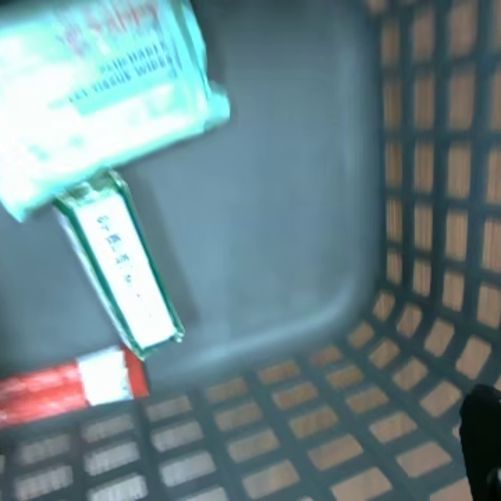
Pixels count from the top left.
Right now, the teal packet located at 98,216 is 16 cm from the gripper tips.
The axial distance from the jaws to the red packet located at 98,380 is 14 cm.
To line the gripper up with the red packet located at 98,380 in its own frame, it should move 8 cm left and 11 cm down.
